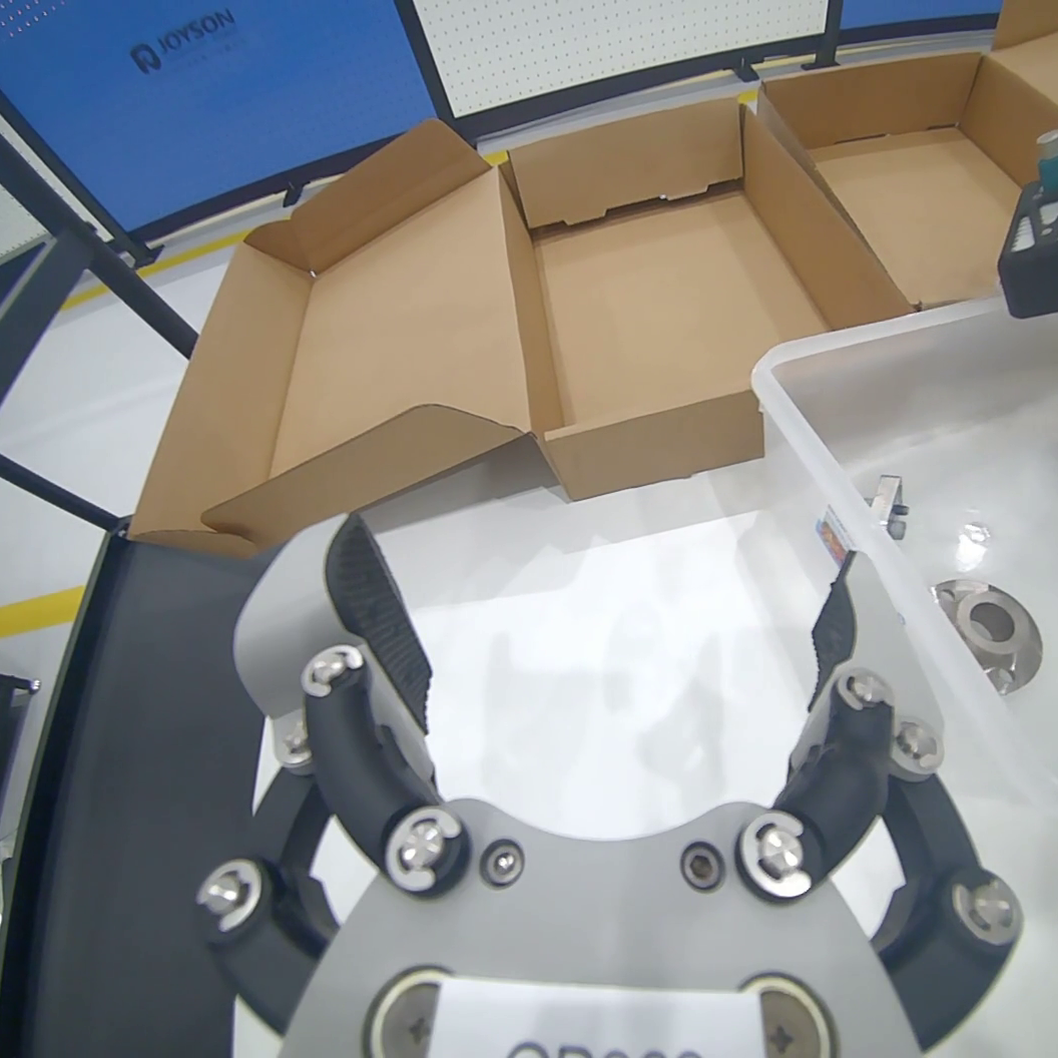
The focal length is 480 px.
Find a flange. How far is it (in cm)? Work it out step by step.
Position in the image: (987, 631)
Edges: (963, 578), (1031, 678)
Span in pixels = √((1031 - 963)² + (678 - 578)²) = 121 px
True span ≈ 5.2 cm
Distance = focal length · true span / span in pixels = 480 · 5.2 / 121 = 20.6 cm
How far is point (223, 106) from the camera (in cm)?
89.0
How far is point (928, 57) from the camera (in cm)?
37.9
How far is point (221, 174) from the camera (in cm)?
99.6
